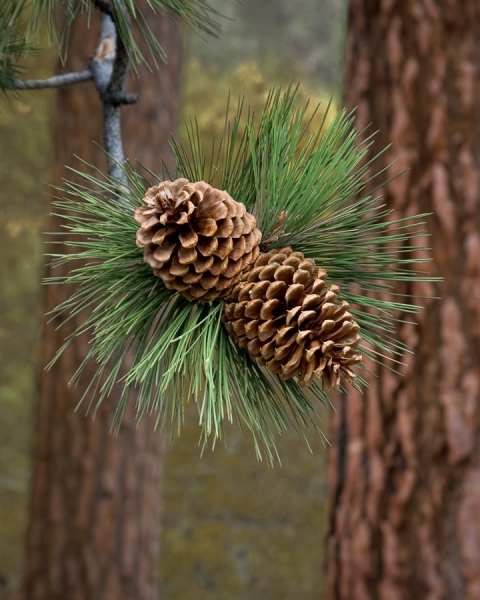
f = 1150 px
**Please tell me the depth of the spot at (340, 252) as seen from the camera.**
889mm

**distance from camera to the pine cone seen at (293, 320)?**
787mm

**Determine the distance from the spot at (340, 252) to the pine cone seen at (293, 320).**
121mm

**What distance is the spot at (304, 294) from the camera at?**
795mm

**What depth would a depth sensor at the camera report for the spot at (192, 202)?**
792mm

**Depth of the spot at (256, 343) from the viewer?**
802mm

**Next, the distance between the spot at (304, 294) and the spot at (192, 202).**
100mm

